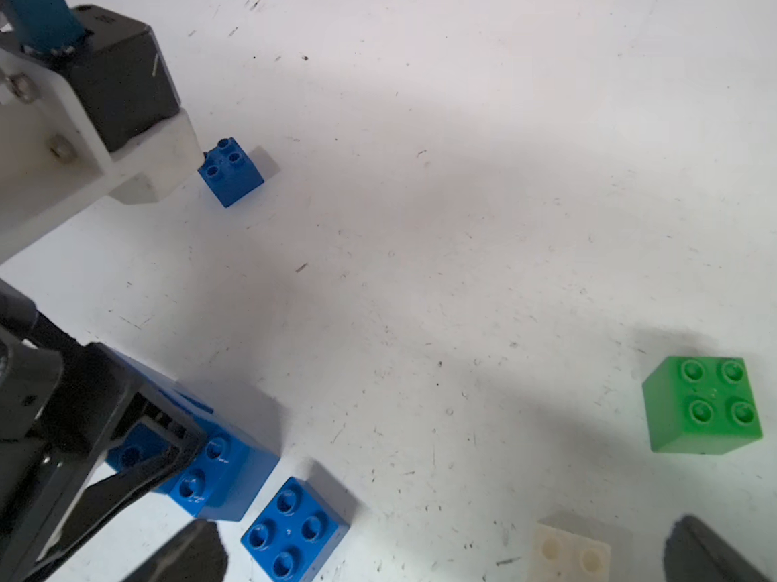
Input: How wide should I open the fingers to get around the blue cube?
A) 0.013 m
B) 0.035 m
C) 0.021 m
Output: B) 0.035 m
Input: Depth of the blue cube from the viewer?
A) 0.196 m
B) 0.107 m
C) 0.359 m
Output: A) 0.196 m
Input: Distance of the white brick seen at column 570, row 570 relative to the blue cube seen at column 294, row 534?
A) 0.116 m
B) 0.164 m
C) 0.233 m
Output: A) 0.116 m
